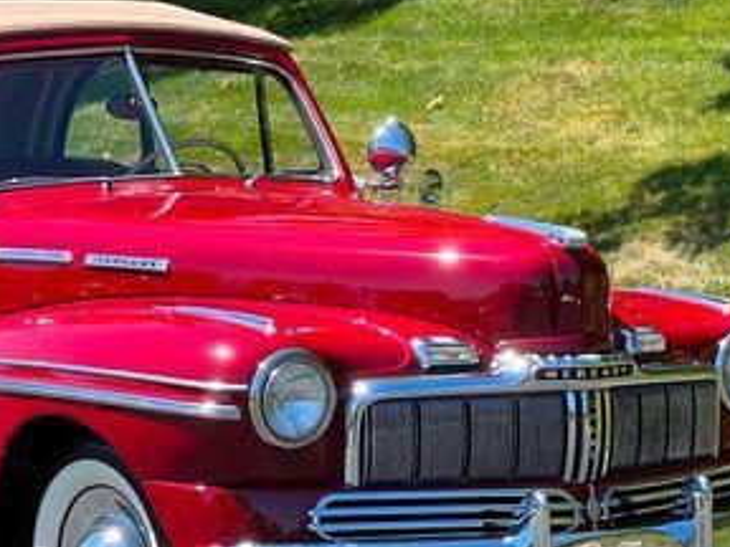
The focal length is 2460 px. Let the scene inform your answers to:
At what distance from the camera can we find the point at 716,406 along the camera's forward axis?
675cm

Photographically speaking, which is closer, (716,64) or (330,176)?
(330,176)

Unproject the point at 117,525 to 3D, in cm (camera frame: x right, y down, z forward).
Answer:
(-64, 66, 636)

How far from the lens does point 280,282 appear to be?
21.3 ft

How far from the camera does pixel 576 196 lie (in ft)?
44.8

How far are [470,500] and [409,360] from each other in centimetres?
38

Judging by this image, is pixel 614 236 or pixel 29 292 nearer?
pixel 29 292

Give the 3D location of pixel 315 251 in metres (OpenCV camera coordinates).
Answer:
(-0.13, -0.06, 6.51)

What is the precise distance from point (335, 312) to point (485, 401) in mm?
469

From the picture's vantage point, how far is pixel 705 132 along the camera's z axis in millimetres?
14220

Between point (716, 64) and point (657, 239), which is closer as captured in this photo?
point (657, 239)

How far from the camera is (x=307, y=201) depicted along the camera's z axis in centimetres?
736

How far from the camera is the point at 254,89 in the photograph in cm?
806

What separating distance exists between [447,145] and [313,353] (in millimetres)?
9002

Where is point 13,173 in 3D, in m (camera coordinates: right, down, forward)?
(-1.04, -0.30, 7.25)

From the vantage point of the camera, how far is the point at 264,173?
25.9 ft

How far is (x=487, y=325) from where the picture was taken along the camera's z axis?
634 centimetres

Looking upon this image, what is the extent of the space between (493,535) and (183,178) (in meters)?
1.87

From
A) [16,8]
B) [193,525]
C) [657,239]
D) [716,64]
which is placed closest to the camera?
[193,525]

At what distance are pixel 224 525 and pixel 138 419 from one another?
0.37 metres

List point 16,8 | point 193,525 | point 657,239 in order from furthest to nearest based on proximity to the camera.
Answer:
point 657,239 → point 16,8 → point 193,525

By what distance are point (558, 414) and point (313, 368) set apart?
2.31 ft

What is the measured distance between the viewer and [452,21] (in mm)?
17203
